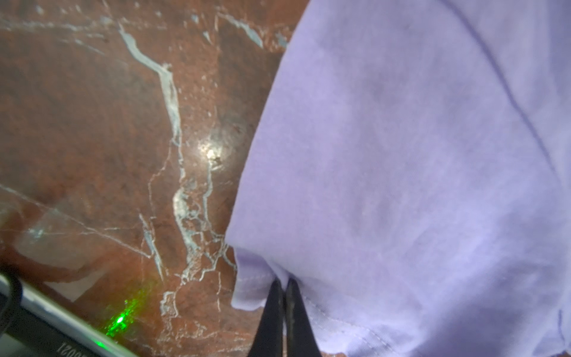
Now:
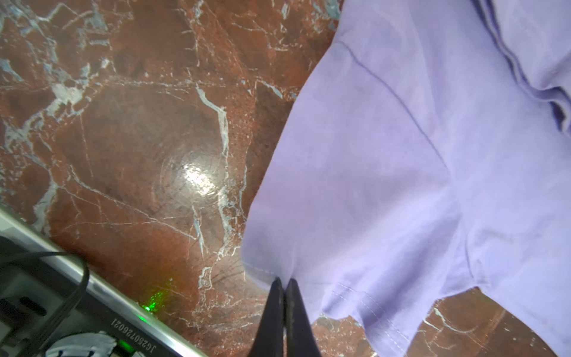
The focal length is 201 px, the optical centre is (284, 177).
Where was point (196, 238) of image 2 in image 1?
[151, 256]
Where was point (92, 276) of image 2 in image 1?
[30, 291]
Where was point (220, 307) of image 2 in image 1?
[191, 338]
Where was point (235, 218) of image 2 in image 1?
[200, 233]
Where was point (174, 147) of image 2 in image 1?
[102, 130]
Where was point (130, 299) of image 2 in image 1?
[82, 320]
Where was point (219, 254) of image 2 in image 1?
[184, 278]
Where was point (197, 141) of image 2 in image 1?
[133, 121]
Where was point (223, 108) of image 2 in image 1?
[167, 66]
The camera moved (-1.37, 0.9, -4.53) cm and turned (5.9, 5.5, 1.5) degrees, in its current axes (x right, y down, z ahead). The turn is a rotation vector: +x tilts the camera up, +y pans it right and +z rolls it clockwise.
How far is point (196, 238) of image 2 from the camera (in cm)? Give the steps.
Match in image 1: (151, 256)
Lens distortion: small
Corrected for the turn = (151, 256) rotated by (-5.9, -5.5, -1.5) degrees = (116, 292)
Disparity in x = 116 − 196 = -80 px
Pixels from centre = 116 − 284 = -168 px
Depth = (focal length × move right − pixels from centre × move ahead) / disparity = (201 × (-1.37) − (-168) × (-4.53)) / (-80) = (-275.37 − 761.04) / (-80) = -1036.41 / (-80) = 13.0 cm
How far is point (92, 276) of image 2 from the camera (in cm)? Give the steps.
Match in image 1: (30, 291)
Lens distortion: small, but non-square pixels can throw off triangulation
Estimated depth ≈ 12.7 cm
